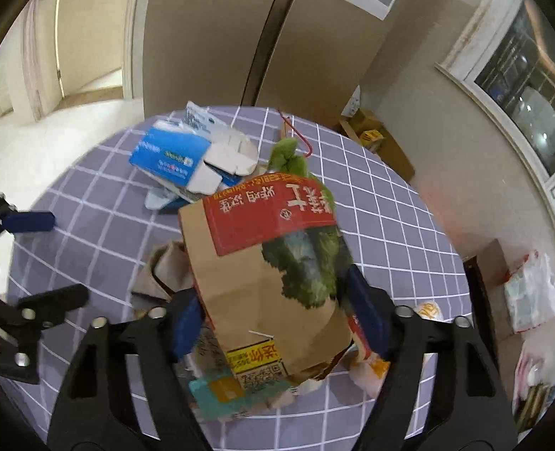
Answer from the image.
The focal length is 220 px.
| point (308, 91) depth (from camera) | 80 centimeters |
| distance from camera to point (175, 260) | 11 centimeters |
| measured depth of point (198, 328) | 9 centimeters |
| spatial distance point (175, 260) to point (459, 267) | 37 centimeters |
| depth reading for point (227, 227) | 10 centimeters |
